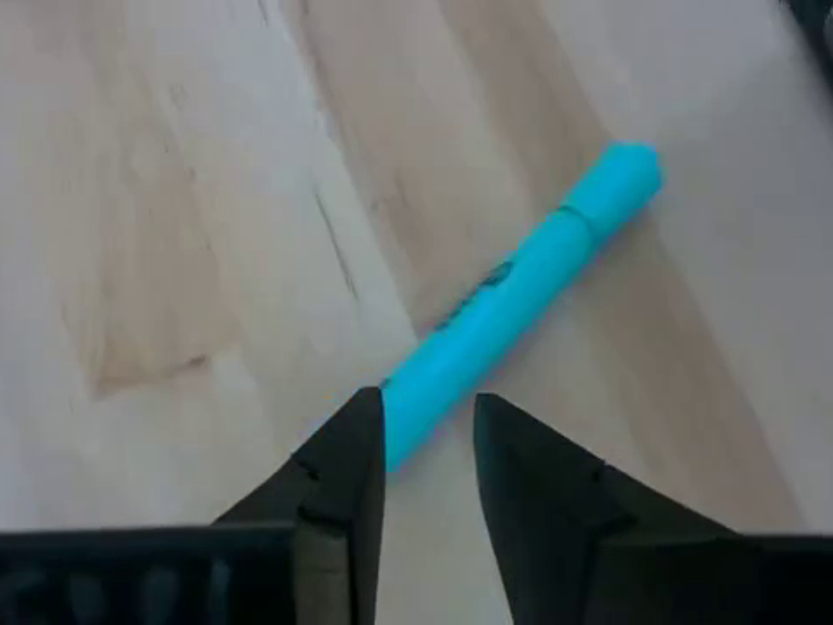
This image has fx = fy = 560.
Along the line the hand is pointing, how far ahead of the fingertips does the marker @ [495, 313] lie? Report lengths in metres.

Roughly 0.030 metres

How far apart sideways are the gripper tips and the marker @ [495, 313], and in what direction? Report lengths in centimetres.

Right 1.6 centimetres

